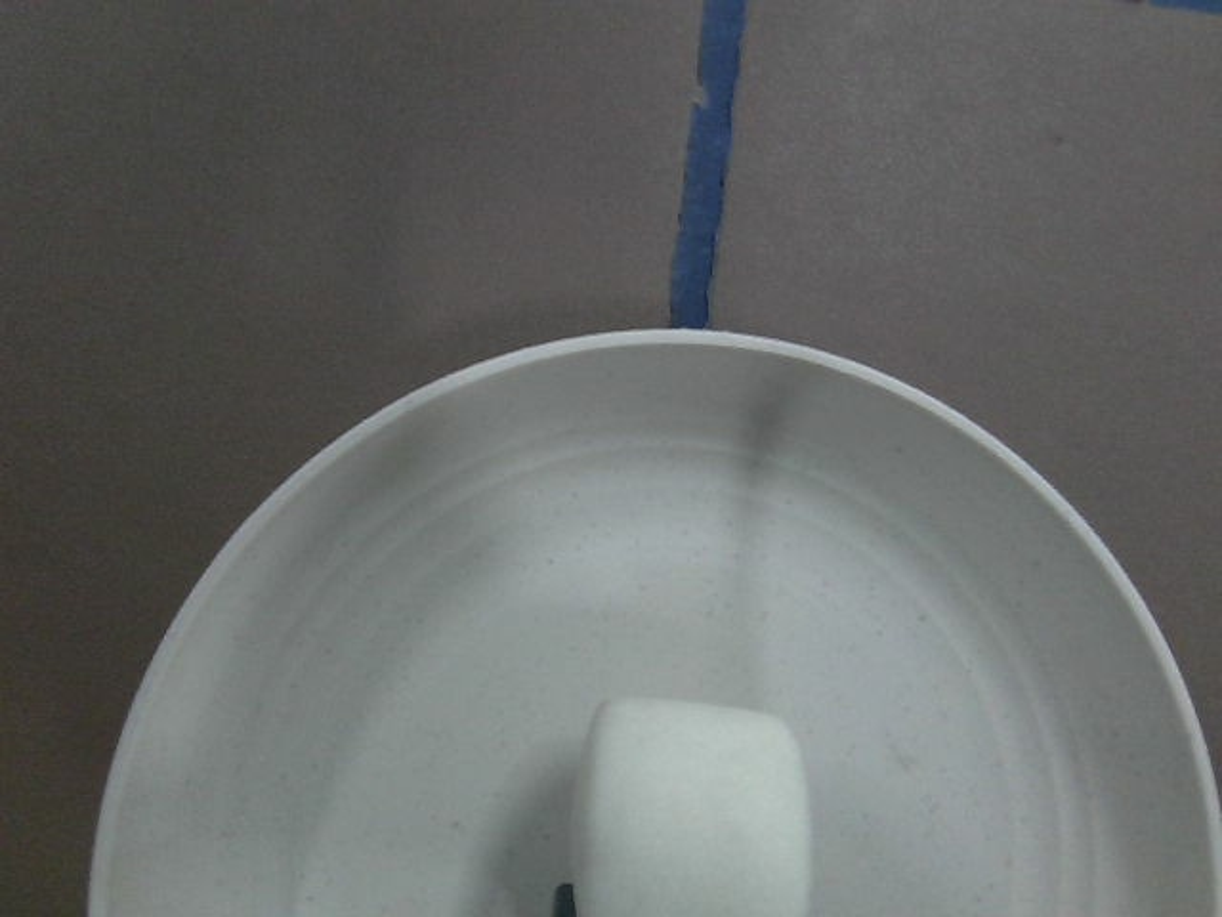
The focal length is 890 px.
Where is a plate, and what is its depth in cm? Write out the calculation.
Pixel: (382, 631)
Opposite edges: (174, 623), (1154, 623)
Apparent span = 1154 - 174 = 980 px
Actual span: about 18.6 cm
Distance = focal length * actual span / apparent span = 890 * 18.6 / 980 = 16.9 cm
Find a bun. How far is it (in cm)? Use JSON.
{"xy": [692, 801], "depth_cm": 13.4}
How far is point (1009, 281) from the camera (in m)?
0.204
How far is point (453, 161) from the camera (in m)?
0.199
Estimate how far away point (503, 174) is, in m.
0.200
